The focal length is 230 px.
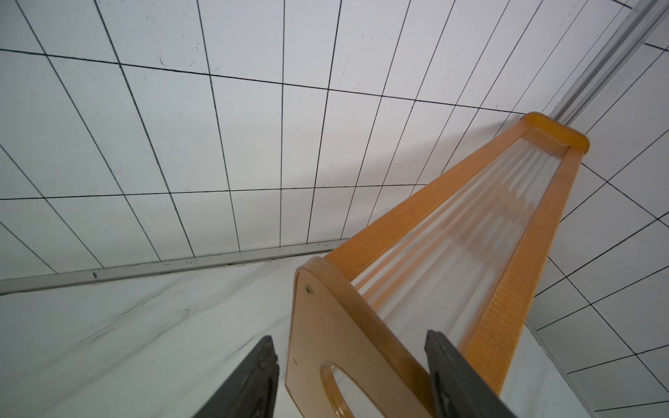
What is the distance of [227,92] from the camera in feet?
0.89

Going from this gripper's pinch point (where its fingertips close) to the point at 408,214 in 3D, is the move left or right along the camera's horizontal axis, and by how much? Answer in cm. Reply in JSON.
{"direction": "right", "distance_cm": 4.6}

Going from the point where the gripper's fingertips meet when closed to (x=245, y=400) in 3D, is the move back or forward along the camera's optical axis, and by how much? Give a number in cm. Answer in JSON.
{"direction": "back", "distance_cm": 2.5}

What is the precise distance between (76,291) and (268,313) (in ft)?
0.91

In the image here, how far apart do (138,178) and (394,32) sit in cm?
36.7

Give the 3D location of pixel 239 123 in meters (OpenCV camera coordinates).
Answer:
(-0.136, -0.103, 0.298)

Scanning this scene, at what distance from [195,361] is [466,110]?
54.8 cm

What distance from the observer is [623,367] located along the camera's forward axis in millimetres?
390

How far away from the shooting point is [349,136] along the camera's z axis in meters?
0.36

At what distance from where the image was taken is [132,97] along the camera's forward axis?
0.817ft

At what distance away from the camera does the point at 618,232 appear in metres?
0.39

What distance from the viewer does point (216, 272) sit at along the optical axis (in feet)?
1.33

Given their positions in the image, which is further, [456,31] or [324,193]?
[324,193]

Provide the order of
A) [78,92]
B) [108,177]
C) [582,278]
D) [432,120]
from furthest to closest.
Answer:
[582,278] > [432,120] > [108,177] > [78,92]

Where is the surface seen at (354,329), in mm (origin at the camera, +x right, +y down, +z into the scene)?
(4, 51, 107)

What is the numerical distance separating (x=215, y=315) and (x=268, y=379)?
1.106 ft

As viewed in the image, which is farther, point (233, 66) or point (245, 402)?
point (233, 66)

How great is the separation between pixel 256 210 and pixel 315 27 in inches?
10.54

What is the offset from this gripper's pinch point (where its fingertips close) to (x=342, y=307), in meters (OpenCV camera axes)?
(-0.002, -0.008, 0.014)

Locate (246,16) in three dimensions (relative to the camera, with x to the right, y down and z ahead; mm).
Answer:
(-97, -177, 228)

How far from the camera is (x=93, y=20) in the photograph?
204mm

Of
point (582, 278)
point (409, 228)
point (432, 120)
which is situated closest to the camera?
point (409, 228)

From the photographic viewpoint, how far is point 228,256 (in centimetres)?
43.2

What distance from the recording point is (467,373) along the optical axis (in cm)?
7.0

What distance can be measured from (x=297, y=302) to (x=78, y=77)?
29.7cm

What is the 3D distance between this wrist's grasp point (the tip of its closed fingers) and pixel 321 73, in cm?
27.6
